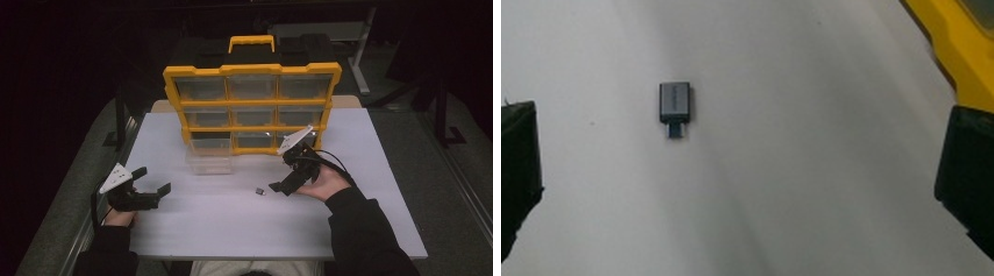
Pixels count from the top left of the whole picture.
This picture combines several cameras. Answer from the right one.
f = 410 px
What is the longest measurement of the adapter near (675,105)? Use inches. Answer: 1.0 inches
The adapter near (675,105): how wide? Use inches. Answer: 0.5 inches
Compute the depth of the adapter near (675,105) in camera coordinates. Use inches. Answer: 7.5 inches
